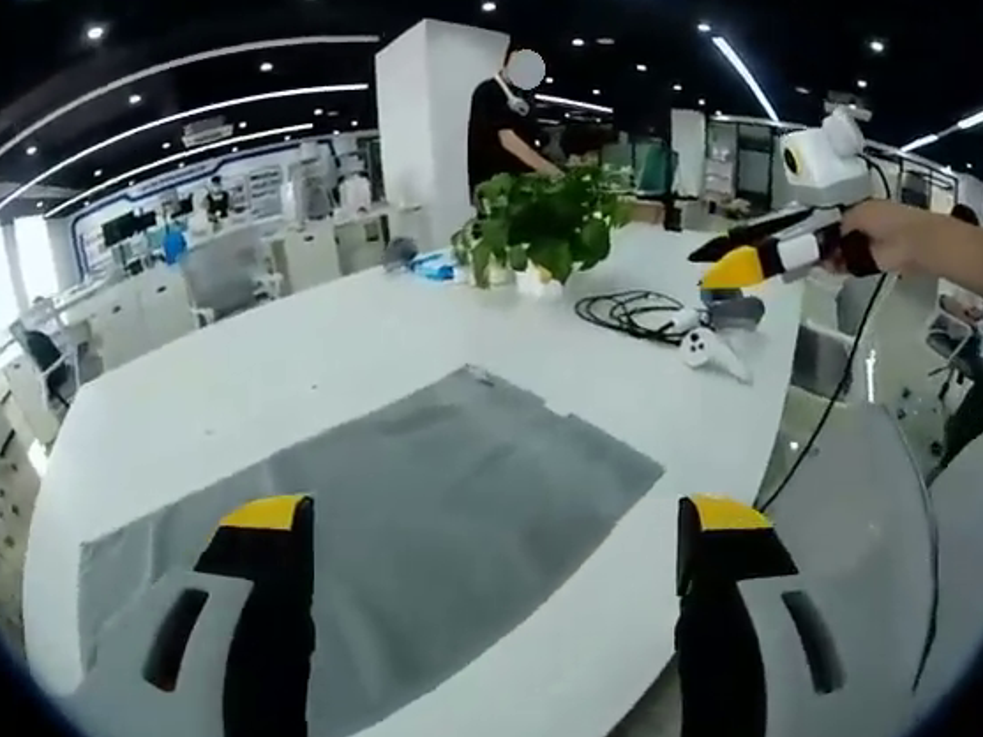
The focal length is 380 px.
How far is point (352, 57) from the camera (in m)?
3.441
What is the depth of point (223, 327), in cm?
81.4
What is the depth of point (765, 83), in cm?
337.6
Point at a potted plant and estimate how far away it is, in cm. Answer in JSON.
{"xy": [546, 228], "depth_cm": 72.8}
